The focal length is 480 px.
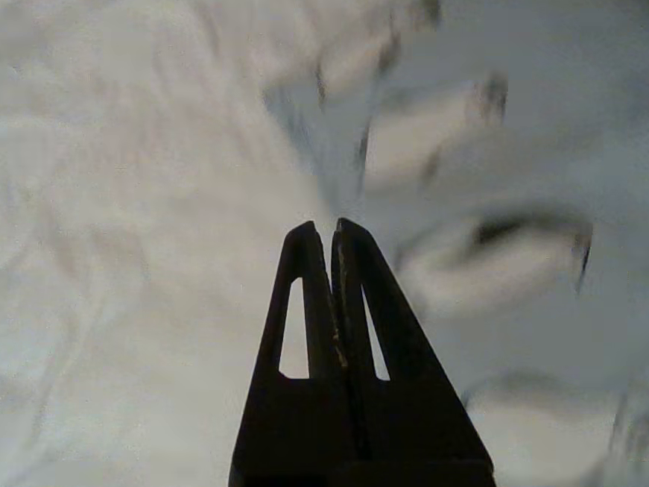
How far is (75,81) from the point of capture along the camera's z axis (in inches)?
27.56

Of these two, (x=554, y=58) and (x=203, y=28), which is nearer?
(x=554, y=58)

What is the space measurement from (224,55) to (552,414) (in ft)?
1.898

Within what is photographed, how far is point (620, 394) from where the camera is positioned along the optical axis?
11.21 inches

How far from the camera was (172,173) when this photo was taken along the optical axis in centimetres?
59.4

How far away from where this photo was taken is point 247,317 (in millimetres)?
497

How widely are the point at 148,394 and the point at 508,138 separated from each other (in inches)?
16.19

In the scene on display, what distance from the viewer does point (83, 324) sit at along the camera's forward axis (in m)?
0.533

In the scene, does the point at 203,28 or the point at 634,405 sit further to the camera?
the point at 203,28

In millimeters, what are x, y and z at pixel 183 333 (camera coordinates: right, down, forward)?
(-152, 97, 503)

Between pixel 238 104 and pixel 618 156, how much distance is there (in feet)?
1.449

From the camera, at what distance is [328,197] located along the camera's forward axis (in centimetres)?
53.8

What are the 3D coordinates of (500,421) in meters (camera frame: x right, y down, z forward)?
(0.112, 0.115, 0.311)

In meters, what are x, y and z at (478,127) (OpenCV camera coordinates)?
(0.112, -0.085, 0.362)

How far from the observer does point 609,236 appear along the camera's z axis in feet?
0.996

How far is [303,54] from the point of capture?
0.624 meters

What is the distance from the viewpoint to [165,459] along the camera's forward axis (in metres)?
0.453

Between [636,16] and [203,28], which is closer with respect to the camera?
[636,16]

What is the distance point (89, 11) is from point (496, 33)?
0.657m

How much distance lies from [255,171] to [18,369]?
14.13 inches

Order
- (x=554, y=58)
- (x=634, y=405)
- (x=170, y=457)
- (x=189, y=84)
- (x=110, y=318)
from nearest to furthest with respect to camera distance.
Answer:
(x=634, y=405)
(x=554, y=58)
(x=170, y=457)
(x=110, y=318)
(x=189, y=84)

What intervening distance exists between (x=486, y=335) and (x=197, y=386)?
0.968ft

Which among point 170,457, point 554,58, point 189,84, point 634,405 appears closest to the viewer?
point 634,405
